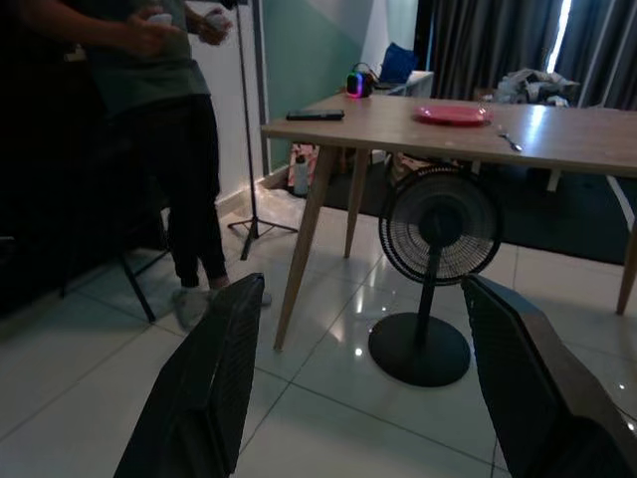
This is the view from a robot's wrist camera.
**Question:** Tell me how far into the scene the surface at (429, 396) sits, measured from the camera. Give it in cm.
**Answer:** Estimated at 110.8 centimetres.

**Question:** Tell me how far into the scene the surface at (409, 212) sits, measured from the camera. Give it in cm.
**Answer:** Estimated at 107.5 centimetres.

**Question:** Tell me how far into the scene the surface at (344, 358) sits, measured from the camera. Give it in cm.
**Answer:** Estimated at 123.3 centimetres.

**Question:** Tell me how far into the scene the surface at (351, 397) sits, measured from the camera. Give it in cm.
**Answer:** Estimated at 110.2 centimetres.

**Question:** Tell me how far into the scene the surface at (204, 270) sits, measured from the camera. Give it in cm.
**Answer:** Estimated at 139.3 centimetres.

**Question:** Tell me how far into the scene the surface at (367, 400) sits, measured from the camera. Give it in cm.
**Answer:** Estimated at 109.2 centimetres.

